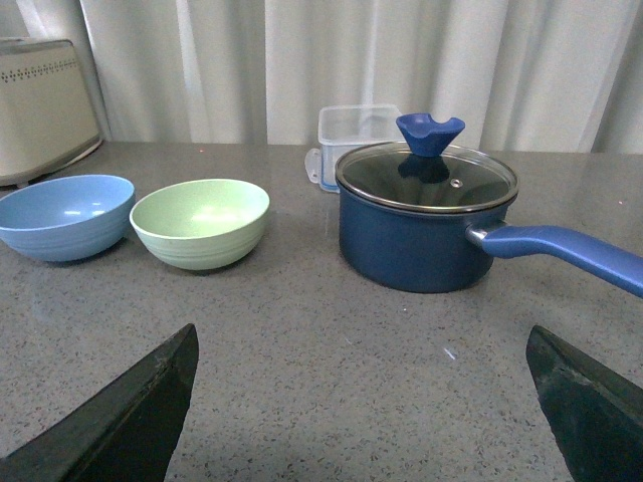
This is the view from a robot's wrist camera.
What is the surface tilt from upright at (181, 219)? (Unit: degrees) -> ~36°
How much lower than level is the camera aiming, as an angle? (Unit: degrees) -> ~30°
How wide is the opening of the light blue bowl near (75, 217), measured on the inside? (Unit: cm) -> ~13 centimetres
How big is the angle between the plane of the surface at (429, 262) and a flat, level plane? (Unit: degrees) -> ~85°
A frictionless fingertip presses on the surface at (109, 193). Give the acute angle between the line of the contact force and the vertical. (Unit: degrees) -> ~61°
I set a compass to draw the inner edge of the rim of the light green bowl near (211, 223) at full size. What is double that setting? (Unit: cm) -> ~13 centimetres
